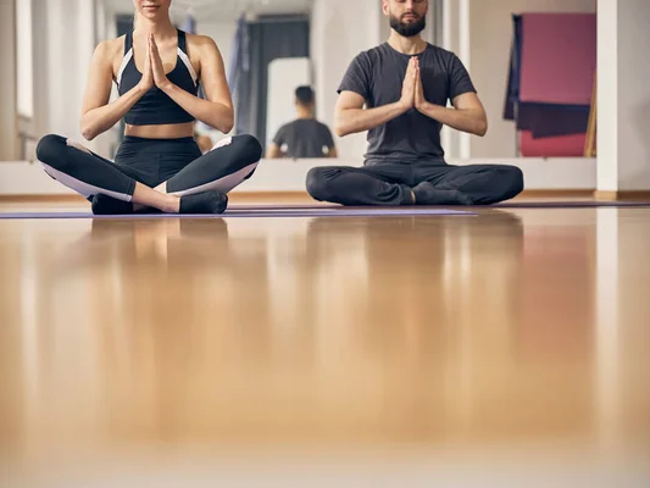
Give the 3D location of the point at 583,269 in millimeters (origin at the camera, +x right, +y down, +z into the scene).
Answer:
(286, 28, 1110)

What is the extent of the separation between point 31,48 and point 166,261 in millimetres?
5471

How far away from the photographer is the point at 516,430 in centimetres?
38

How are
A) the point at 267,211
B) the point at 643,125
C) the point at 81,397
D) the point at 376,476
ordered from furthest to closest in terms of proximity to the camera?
the point at 643,125
the point at 267,211
the point at 81,397
the point at 376,476

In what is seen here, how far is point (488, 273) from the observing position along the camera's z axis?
1.05 meters

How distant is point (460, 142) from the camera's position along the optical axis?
624cm

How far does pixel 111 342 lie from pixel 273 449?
10.0 inches

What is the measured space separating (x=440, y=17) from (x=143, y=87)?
147 inches

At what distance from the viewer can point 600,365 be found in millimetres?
507

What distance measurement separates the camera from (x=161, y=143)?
3094 mm

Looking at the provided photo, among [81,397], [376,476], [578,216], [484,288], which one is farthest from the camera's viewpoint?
[578,216]

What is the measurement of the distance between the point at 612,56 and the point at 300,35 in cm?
182

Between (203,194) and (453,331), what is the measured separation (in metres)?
2.31

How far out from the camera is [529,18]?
21.3 feet

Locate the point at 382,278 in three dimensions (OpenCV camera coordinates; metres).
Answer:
(0.06, 0.03, 1.00)

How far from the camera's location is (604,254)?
135 cm

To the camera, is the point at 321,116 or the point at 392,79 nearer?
the point at 392,79

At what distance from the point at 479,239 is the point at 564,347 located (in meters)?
1.14

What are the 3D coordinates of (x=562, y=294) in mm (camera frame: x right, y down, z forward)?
(201, 43, 846)

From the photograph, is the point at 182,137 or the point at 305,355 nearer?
the point at 305,355

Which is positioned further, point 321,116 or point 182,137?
point 321,116

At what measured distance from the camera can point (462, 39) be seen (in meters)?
6.30

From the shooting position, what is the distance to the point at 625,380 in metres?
0.47
